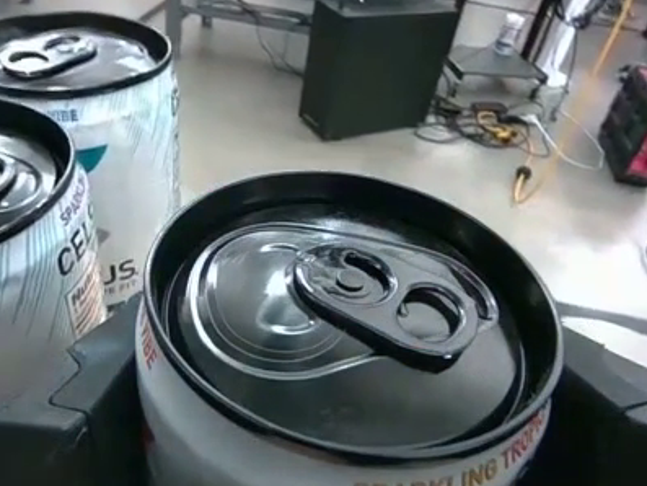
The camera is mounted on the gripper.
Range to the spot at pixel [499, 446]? I'd say 6.4 centimeters.
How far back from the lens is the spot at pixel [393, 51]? About 220.5 centimeters.
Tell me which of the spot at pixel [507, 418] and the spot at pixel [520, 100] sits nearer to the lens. The spot at pixel [507, 418], by the look of it.
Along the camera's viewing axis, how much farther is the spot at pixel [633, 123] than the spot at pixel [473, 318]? Roughly 237.5 centimeters.
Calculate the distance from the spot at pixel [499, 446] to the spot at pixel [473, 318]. It comes to 1.7 centimeters.
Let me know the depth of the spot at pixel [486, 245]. Roughly 9.0 centimeters from the viewpoint.
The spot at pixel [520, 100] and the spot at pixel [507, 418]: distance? About 320.3 centimeters, straight-line.
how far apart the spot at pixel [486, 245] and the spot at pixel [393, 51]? 227.7 centimeters or so.
